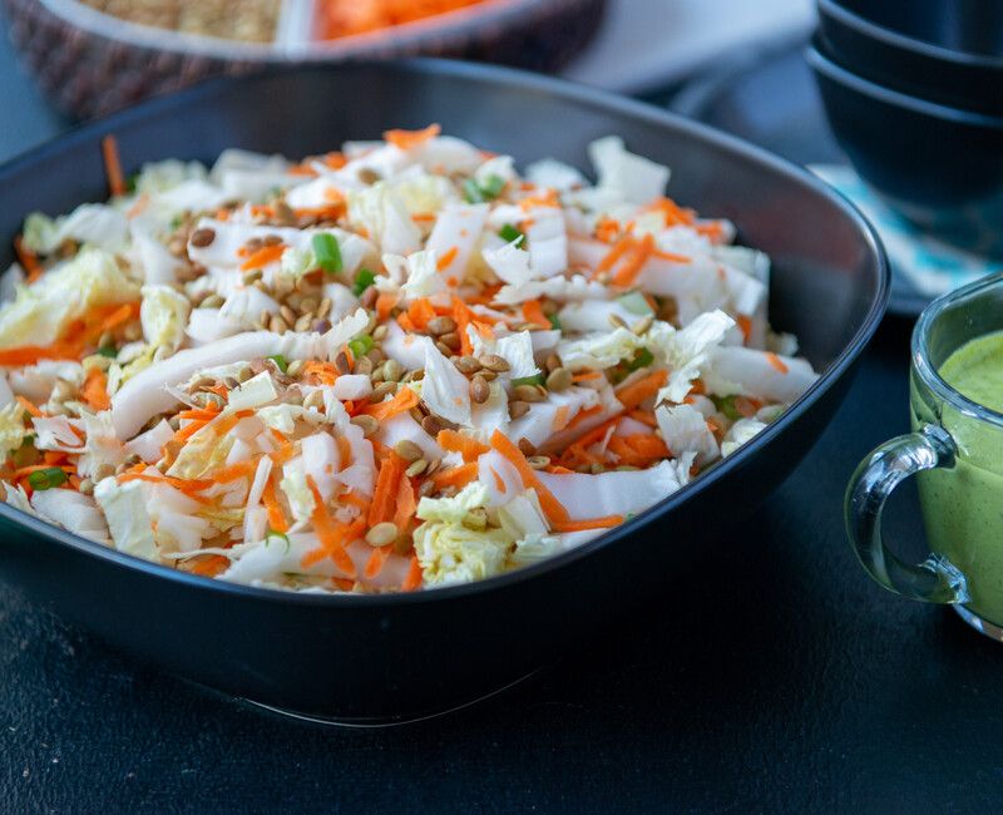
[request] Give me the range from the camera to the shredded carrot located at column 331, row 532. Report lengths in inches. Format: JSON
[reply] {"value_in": 22.5}
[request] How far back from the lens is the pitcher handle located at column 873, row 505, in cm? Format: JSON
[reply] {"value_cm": 58.5}
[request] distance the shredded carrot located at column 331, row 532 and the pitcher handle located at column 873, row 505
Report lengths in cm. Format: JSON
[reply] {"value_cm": 16.5}
